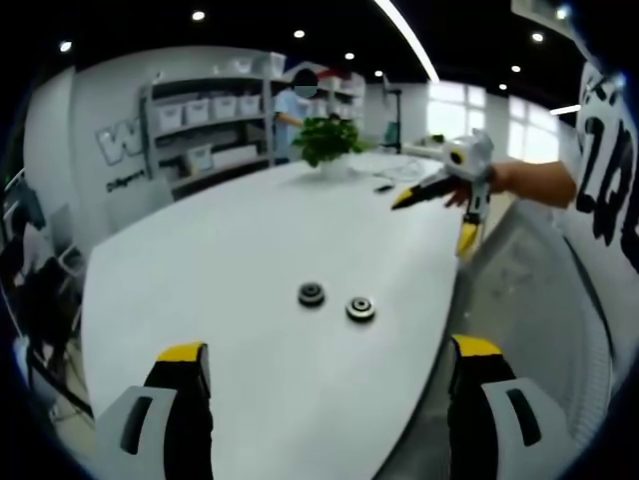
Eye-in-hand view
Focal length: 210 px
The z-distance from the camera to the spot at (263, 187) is 0.943 m.
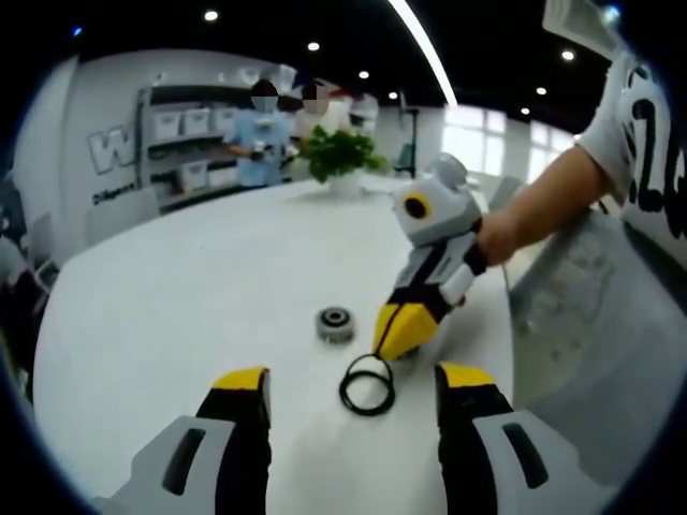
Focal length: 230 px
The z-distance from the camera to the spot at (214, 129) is 1.616 m.
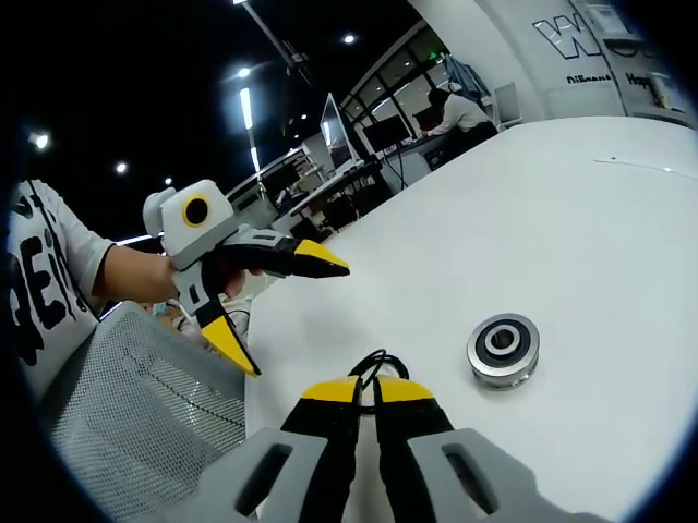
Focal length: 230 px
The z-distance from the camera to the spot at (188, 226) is 0.158 m.
